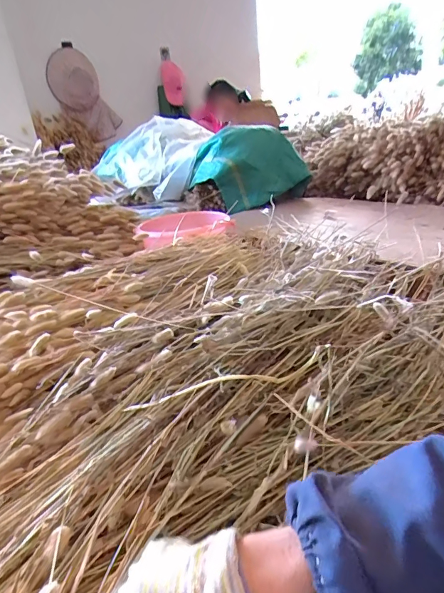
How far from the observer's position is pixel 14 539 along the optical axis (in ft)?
1.234

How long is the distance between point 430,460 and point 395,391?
23.1 centimetres

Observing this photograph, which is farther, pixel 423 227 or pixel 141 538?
pixel 423 227

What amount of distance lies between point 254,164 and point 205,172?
17.0 centimetres

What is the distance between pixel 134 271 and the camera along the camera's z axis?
28.89 inches

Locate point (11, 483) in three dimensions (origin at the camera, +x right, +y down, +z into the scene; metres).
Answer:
(-0.227, 0.201, 0.448)

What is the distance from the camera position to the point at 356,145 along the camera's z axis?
1607mm

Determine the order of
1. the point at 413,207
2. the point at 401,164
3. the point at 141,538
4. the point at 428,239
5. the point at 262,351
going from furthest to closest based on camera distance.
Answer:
the point at 401,164 > the point at 413,207 > the point at 428,239 > the point at 262,351 > the point at 141,538

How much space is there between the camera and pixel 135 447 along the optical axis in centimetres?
45.4

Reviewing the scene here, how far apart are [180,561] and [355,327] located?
1.426 ft

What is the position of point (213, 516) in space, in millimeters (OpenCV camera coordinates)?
(-9, 230, 435)

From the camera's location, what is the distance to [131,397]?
50.7 centimetres

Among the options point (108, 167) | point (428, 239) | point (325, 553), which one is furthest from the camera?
point (108, 167)

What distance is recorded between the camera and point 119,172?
5.367 ft

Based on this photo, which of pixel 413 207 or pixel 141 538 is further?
pixel 413 207

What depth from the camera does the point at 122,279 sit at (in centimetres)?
70.3

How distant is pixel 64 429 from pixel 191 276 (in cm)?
34.9

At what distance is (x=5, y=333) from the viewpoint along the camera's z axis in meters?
0.592

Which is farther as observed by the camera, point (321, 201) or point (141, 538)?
point (321, 201)

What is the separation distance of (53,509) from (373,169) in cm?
144.4

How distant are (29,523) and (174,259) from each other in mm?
482

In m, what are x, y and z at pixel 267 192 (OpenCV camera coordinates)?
(0.153, -0.348, 1.386)

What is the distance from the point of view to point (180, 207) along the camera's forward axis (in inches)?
57.65
